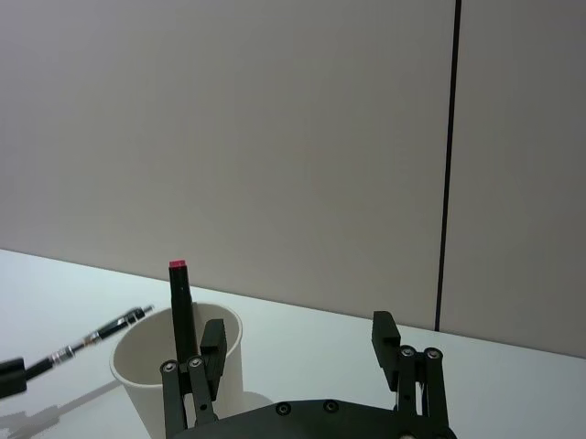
1. In terms of depth, which comes first from the camera: pixel (368, 59) or pixel (58, 78)? Answer in a sentence.
Checking pixel (368, 59) against pixel (58, 78), the one with less depth is pixel (368, 59).
2. In this photo, does pixel (278, 128) lie less than 20 cm from the point the shot was taken from?
No.
3. What distance is pixel (224, 170) from the camera at? Round it. Tell me briefly.
In camera coordinates, pixel (224, 170) has a depth of 43 cm.
4. What's the range from the camera to pixel (79, 255)? Round it. Answer in a sentence.
The distance between the camera and pixel (79, 255) comes out to 64 cm.
5. Are the camera and pixel (276, 65) separated by more than 10 cm?
Yes.
6. For this image, determine the depth of pixel (352, 391). Round it. Tell me briefly.
The camera depth at pixel (352, 391) is 34 cm.
